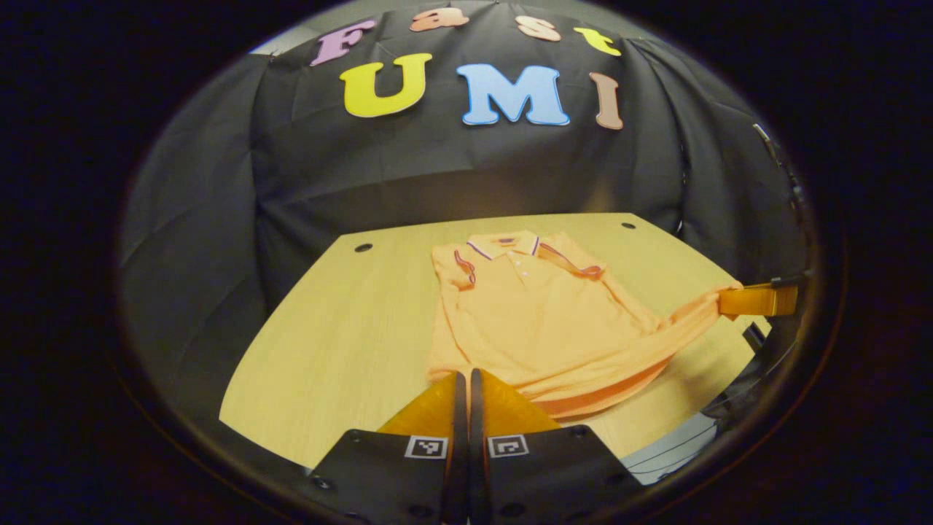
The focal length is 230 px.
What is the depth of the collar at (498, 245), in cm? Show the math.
True size ≈ 17.7 cm
Opposite edges: (472, 248), (539, 242)
Size in the image = √((539 − 472)² + (248 − 242)²) = 67 px
Depth = focal length × true size / size in the image = 230 × 17.7 / 67 = 60.8 cm
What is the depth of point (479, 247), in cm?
58.9
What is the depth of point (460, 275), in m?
0.46
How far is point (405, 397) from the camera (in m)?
0.25
